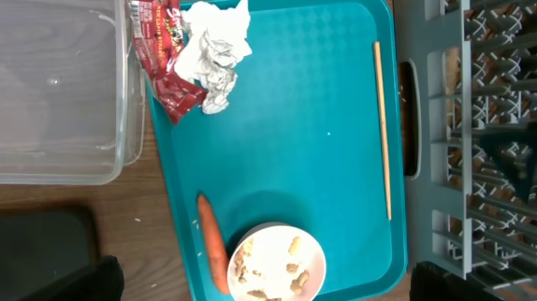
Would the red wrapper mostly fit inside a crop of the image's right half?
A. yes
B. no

B.

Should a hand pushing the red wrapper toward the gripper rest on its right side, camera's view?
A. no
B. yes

A.

